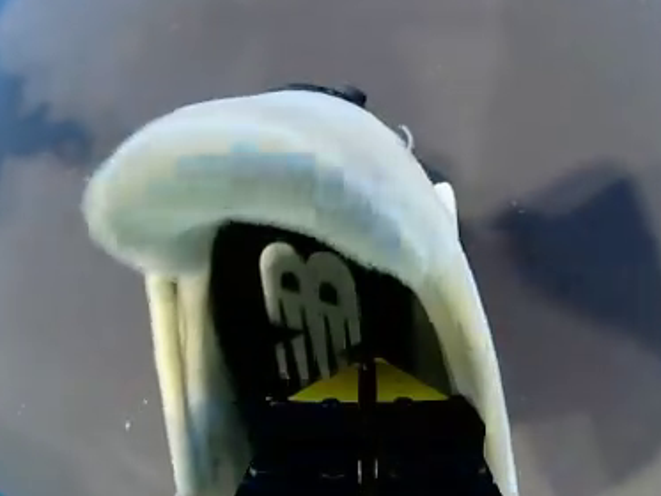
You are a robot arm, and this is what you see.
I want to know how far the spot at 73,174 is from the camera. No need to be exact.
18 centimeters
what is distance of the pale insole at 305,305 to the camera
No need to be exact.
11 centimeters
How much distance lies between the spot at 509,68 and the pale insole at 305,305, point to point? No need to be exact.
13 centimeters
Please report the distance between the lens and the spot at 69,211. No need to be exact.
18 centimeters
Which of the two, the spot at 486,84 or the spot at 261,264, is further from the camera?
The spot at 486,84
